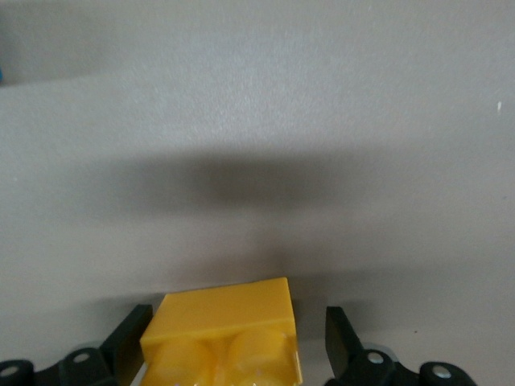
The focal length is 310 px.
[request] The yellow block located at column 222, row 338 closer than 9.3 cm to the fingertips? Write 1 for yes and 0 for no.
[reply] 1
